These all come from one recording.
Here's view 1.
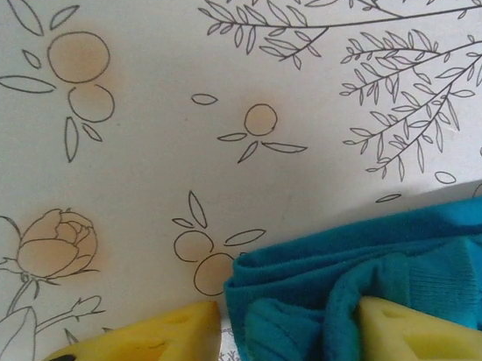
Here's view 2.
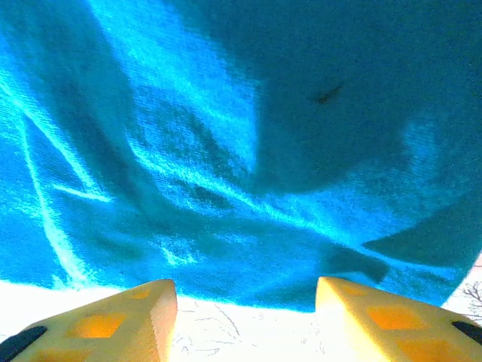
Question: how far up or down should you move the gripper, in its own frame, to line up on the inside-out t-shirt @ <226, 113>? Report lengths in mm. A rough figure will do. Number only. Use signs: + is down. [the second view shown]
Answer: -55

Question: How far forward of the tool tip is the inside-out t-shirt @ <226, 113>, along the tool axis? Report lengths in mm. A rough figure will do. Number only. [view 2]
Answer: 9

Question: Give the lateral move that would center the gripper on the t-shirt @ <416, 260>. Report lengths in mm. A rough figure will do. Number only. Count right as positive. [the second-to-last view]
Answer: 36

